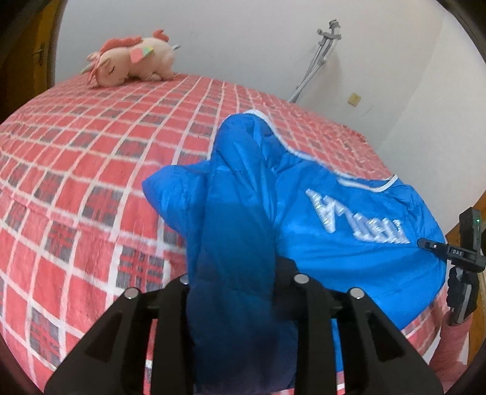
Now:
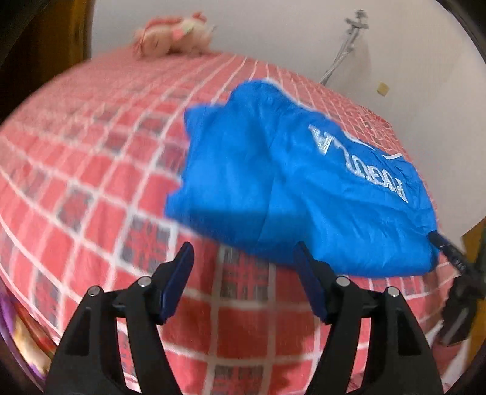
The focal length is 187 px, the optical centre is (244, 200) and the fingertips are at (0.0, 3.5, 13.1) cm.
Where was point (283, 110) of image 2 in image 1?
[277, 165]
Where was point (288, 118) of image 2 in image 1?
[288, 183]
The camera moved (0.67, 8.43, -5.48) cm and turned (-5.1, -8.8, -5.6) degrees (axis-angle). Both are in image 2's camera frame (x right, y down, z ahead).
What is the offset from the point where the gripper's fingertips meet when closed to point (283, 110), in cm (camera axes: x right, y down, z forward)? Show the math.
Same point in image 1: (277, 165)
Lens distortion: too large to triangulate
Depth ≈ 22.9 cm
Right of the camera ≈ 5.2 cm
Down from the camera ≈ -12.2 cm
Offset = (right, down, depth) - fingertips = (5.2, -12.2, 22.9) - (0.0, 3.5, 13.1) = (5.2, -15.7, 9.8) cm
Would the fingertips close on that exact spot? no
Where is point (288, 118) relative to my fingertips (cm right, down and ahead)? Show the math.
Same point in image 1: (288, 183)
Lens distortion: too large to triangulate
Depth ≈ 22.1 cm
Right of the camera ≈ 5.7 cm
Down from the camera ≈ -10.6 cm
Offset = (right, down, depth) - fingertips = (5.7, -10.6, 22.1) - (0.0, 3.5, 13.1) = (5.7, -14.1, 9.0) cm
Would the fingertips close on that exact spot? no
